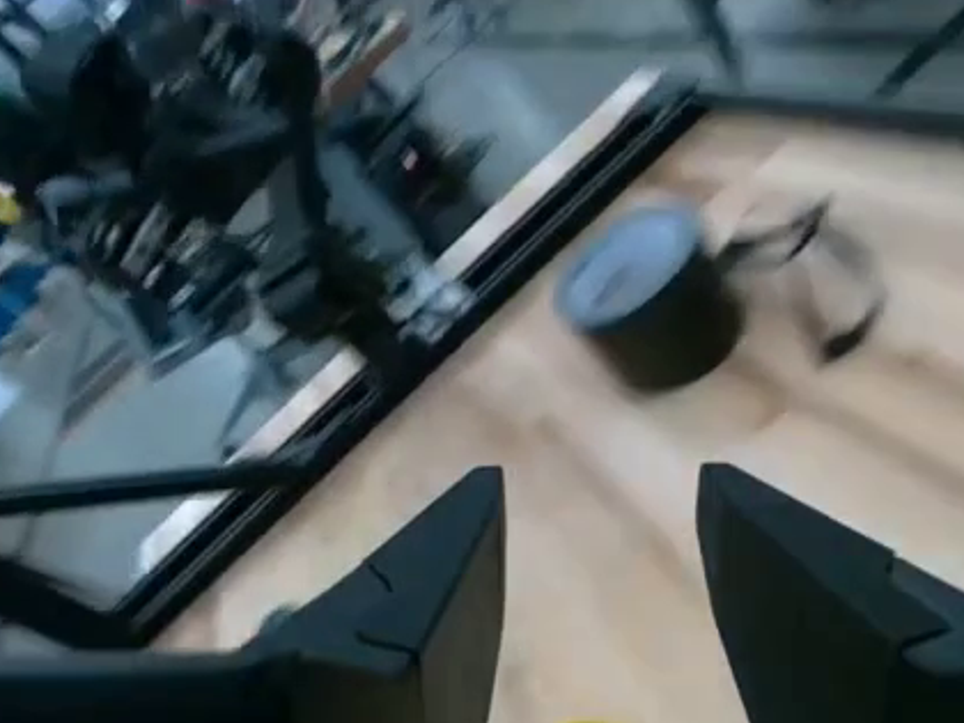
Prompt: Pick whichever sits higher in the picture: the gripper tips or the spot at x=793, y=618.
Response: the gripper tips

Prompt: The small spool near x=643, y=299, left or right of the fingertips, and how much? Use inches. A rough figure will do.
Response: 2 in to the right

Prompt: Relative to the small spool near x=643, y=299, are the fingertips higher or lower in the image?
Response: lower

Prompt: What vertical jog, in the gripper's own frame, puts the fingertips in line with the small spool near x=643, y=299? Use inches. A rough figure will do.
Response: 2 in down

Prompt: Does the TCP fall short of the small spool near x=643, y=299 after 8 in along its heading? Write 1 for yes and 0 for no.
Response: 1

